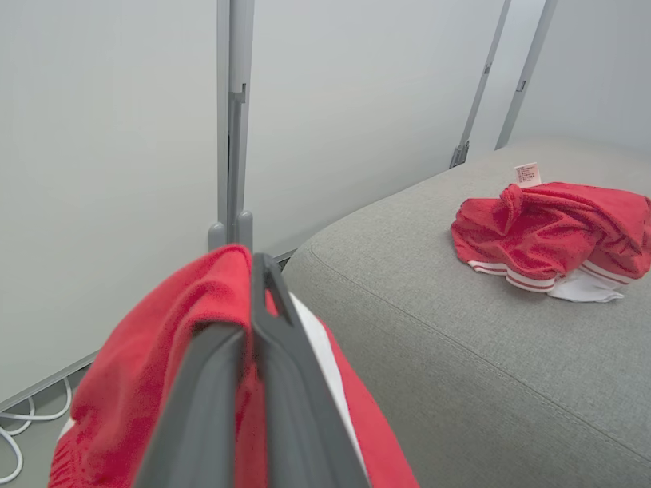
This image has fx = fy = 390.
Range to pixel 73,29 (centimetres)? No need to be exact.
43 cm.
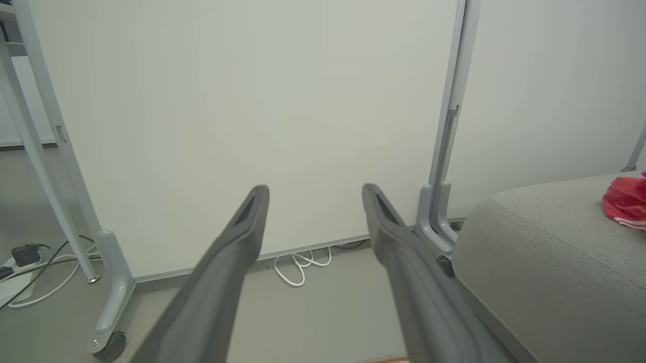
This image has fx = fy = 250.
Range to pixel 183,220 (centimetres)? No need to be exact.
66 cm.
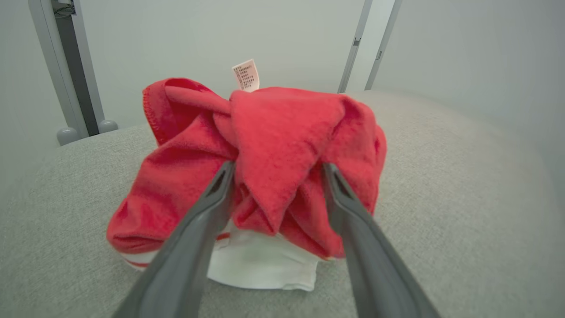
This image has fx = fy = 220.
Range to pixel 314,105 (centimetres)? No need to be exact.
11 cm.
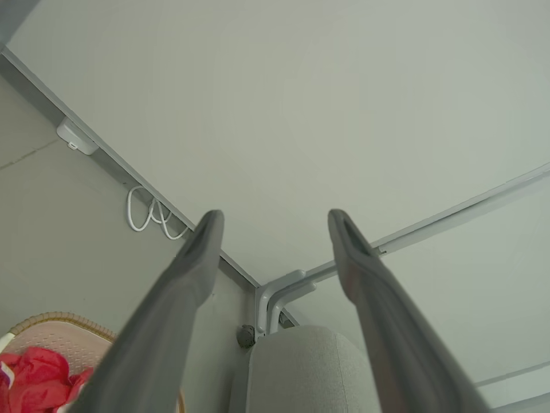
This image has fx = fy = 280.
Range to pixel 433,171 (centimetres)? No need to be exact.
72 cm.
